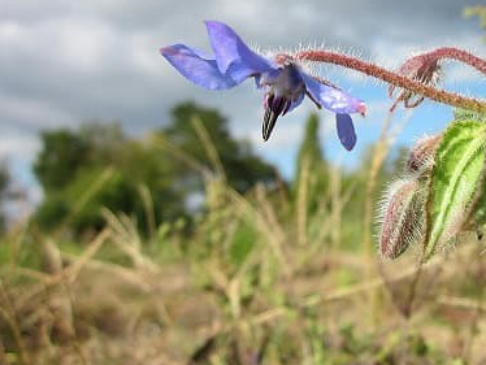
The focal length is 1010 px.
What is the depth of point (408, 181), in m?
0.130
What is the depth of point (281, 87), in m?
0.130
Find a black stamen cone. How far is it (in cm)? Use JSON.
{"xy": [273, 113], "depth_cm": 13.1}
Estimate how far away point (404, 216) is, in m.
0.128
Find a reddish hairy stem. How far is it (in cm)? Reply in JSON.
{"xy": [398, 79], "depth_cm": 12.1}
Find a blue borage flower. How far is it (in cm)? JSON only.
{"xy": [267, 78], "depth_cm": 12.9}
